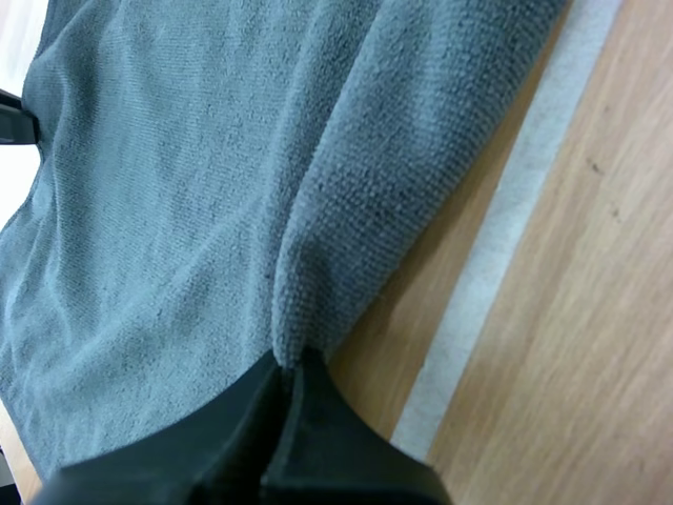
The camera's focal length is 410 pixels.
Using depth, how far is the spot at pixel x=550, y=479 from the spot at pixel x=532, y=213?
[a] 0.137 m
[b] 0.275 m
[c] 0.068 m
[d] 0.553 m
c
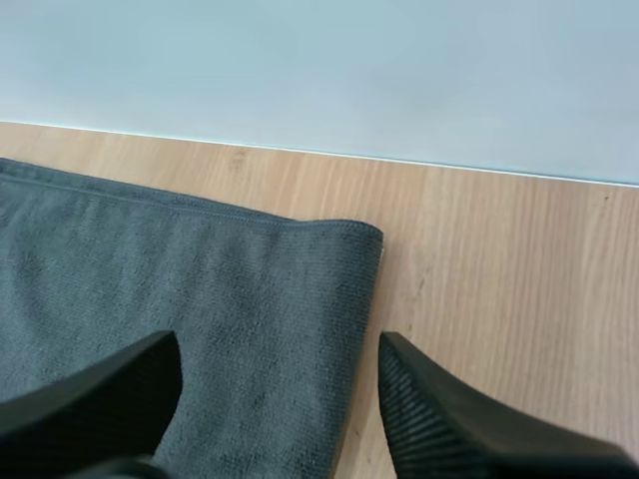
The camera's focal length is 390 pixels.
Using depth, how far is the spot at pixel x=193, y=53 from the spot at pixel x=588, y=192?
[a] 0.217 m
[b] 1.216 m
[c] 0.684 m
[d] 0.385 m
a
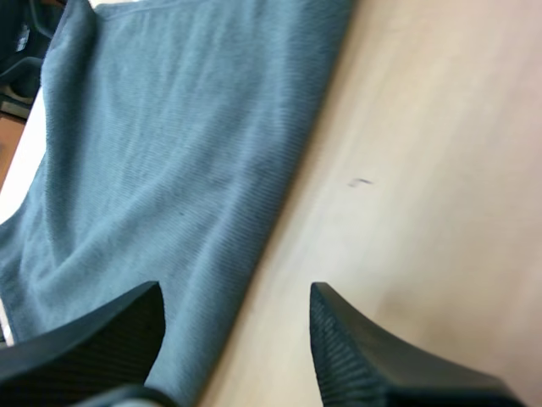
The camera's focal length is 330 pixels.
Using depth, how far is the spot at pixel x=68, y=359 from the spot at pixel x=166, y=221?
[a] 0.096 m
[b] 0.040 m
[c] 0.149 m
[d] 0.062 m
c
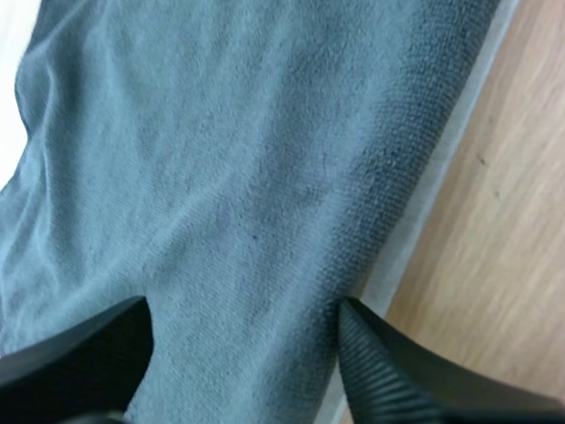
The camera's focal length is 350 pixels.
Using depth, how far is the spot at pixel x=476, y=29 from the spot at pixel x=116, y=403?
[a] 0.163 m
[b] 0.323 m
a
